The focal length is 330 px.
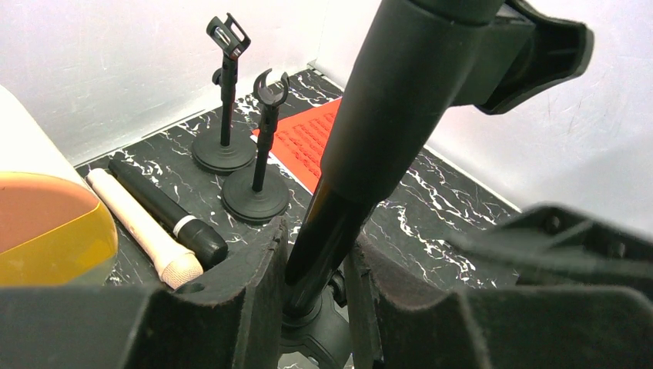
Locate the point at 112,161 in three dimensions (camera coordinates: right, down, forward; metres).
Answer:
(-0.322, -0.041, 0.510)

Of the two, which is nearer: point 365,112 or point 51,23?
point 365,112

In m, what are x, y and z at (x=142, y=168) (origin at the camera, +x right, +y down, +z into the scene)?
(-0.287, -0.031, 0.535)

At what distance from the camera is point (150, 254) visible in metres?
0.425

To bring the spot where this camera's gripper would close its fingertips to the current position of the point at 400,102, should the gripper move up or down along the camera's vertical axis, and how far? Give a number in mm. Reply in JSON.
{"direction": "up", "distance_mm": 36}

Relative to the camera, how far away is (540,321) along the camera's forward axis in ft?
0.102

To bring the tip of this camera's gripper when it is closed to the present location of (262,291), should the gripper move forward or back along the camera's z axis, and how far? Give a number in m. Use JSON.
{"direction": "back", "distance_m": 0.071}

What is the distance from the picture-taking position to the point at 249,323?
61mm

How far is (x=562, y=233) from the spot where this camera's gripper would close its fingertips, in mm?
133

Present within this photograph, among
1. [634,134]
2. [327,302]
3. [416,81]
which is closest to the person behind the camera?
[416,81]

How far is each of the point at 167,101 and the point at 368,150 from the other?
0.607 m

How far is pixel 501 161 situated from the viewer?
0.737 metres

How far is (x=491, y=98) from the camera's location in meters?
0.092

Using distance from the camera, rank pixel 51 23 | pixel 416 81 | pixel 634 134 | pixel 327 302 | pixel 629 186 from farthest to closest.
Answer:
pixel 629 186, pixel 634 134, pixel 51 23, pixel 327 302, pixel 416 81

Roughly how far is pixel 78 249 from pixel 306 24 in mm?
676

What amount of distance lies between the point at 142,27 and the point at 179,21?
2.49 inches

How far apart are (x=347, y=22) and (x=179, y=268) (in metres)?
0.673

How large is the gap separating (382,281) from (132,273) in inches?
17.46

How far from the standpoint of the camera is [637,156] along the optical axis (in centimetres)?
59.2

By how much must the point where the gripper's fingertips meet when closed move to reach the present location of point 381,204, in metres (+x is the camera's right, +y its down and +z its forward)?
(0.116, 0.014, 0.474)

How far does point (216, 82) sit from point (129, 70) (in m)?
0.135

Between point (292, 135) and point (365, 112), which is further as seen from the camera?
point (292, 135)

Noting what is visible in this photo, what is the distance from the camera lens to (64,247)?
0.287 m

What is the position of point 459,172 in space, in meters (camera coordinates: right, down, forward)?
(0.313, -0.034, 0.749)

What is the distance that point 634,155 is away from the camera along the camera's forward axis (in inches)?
23.35

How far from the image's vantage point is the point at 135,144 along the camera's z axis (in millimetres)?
563

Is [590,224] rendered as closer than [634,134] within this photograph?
Yes
